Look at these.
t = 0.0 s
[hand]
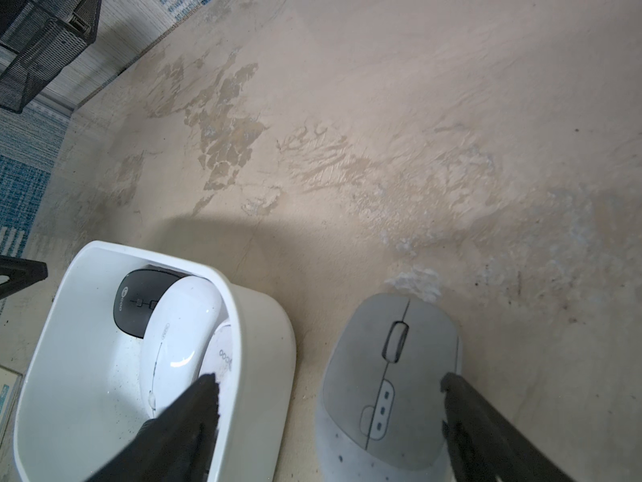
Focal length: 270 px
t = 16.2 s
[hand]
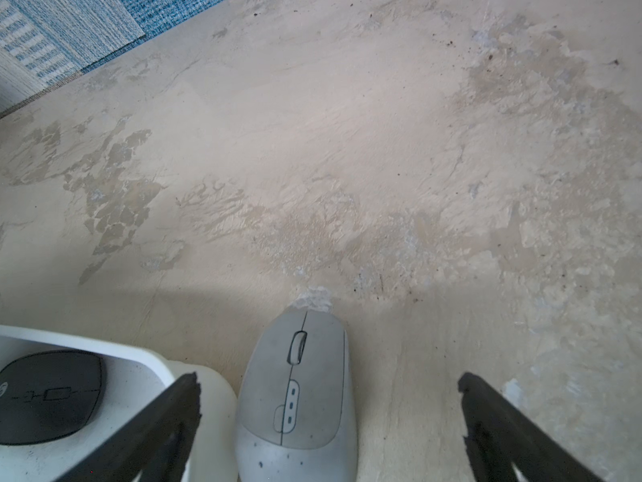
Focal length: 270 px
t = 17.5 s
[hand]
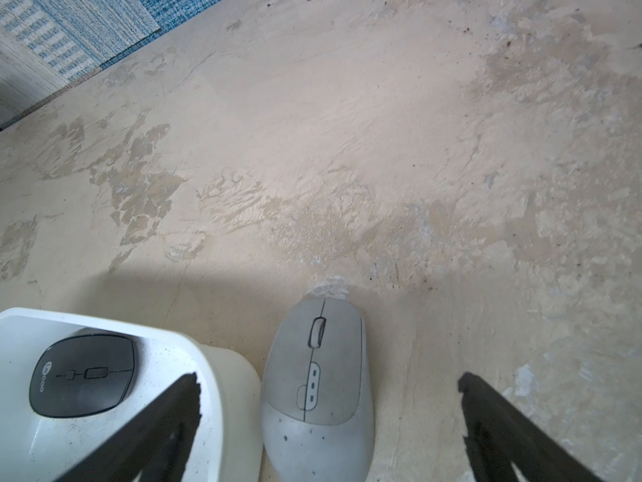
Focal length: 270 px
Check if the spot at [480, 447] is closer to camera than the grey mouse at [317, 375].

yes

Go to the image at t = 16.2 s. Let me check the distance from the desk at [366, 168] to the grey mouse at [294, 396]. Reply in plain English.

The segment joining the desk at [366, 168] and the grey mouse at [294, 396] has a length of 162 mm.

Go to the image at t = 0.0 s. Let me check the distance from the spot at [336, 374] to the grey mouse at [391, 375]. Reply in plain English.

The grey mouse at [391, 375] lies at a distance from the spot at [336, 374] of about 27 mm.

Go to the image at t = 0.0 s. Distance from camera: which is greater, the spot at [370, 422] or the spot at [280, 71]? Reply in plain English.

Seen from the camera, of the spot at [370, 422] and the spot at [280, 71] the further one is the spot at [280, 71].

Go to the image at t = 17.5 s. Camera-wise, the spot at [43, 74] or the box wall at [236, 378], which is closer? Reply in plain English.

The spot at [43, 74] and the box wall at [236, 378] differ in depth, and the closer of them is the box wall at [236, 378].

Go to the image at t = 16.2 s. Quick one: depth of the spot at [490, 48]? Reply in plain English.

The depth of the spot at [490, 48] is 227 mm.

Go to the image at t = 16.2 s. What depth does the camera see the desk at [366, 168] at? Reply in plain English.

The desk at [366, 168] appears at a camera distance of 223 mm.

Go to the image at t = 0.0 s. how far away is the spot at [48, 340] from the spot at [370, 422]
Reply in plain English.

In the real scene, the spot at [370, 422] and the spot at [48, 340] are separated by 301 mm, point to point.

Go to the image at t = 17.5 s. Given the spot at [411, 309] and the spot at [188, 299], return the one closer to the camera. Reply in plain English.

From the camera's viewpoint, the closer of the spot at [411, 309] and the spot at [188, 299] is the spot at [411, 309].

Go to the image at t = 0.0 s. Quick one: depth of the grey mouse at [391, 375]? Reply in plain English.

The grey mouse at [391, 375] lies at roughly 123 mm from the camera.

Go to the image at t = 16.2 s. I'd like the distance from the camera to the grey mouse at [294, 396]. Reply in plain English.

Measured from the camera, the grey mouse at [294, 396] is 143 mm away.

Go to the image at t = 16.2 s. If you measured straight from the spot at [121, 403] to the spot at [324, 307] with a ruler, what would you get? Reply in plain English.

Going straight from the spot at [121, 403] to the spot at [324, 307] covers 176 mm.

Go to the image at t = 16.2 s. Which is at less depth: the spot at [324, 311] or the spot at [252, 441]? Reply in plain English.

Measured from the camera, the closer of the spot at [324, 311] and the spot at [252, 441] is the spot at [252, 441].

